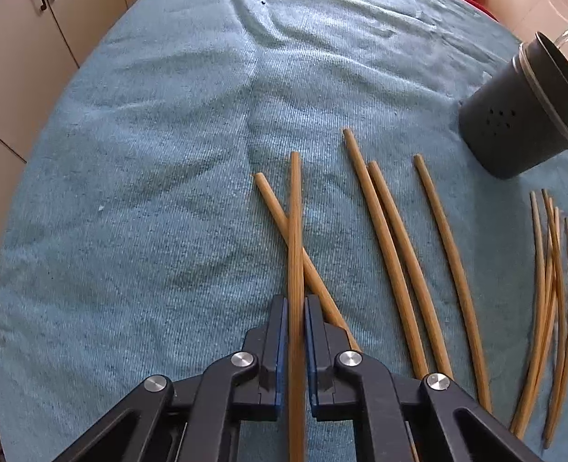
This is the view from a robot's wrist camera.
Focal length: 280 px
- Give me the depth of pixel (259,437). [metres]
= 0.108
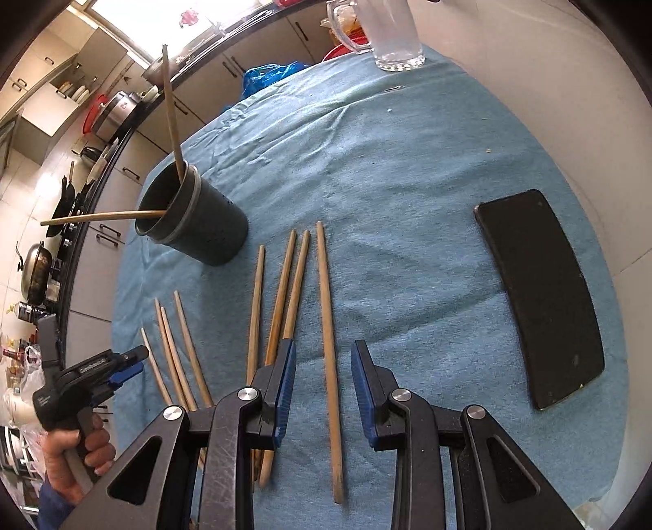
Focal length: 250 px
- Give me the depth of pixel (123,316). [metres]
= 0.340
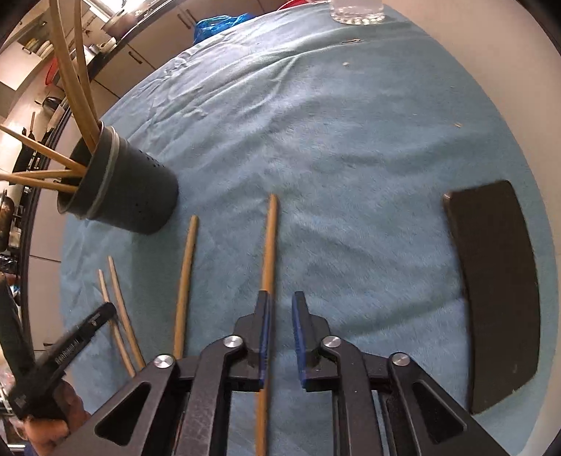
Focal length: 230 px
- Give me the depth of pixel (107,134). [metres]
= 0.119
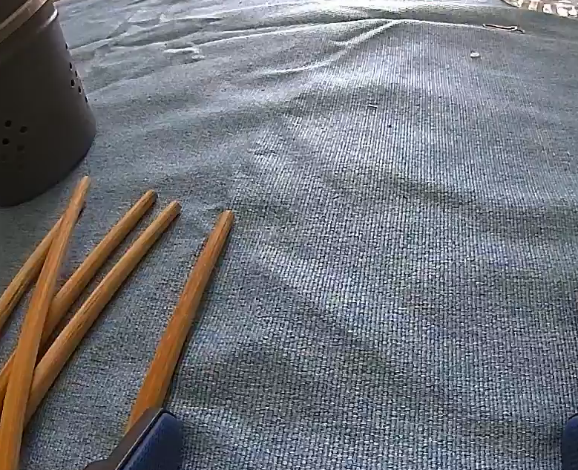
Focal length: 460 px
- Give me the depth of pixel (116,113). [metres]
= 0.236
